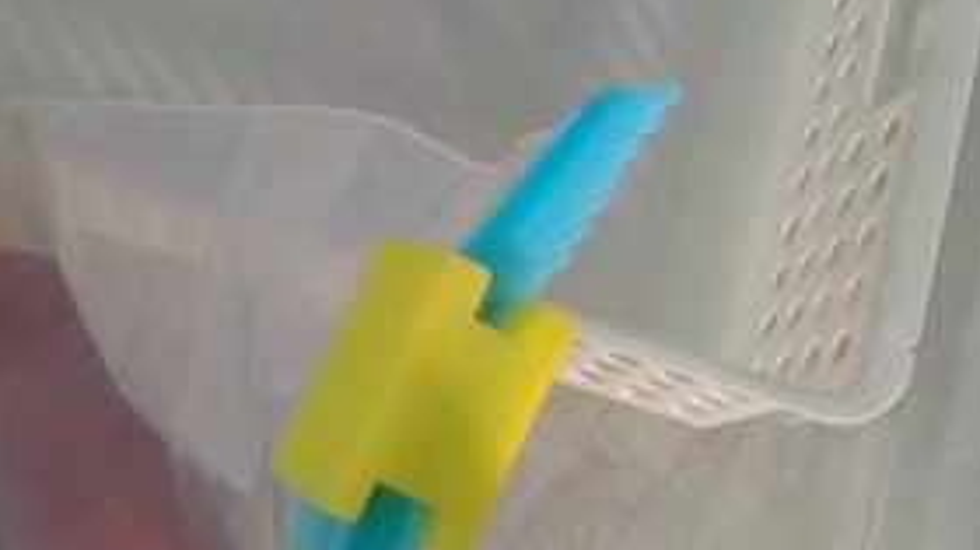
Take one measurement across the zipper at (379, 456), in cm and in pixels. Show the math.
True size ≈ 1.1 cm
Edge pixels: (295, 419), (491, 505)
Size in pixels = sqrt((491 - 295)^2 + (505 - 419)^2) = 214 px
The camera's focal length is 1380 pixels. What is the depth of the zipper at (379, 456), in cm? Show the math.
Distance from the camera = focal length * true size / size in pixels = 1380 * 1.1 / 214 = 7.1 cm
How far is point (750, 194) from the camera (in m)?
0.414
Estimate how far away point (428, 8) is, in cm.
42.0
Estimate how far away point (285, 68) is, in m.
0.411
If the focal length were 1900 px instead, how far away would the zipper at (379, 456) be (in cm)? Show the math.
Distance from the camera = focal length * true size / size in pixels = 1900 * 1.1 / 214 = 9.8 cm
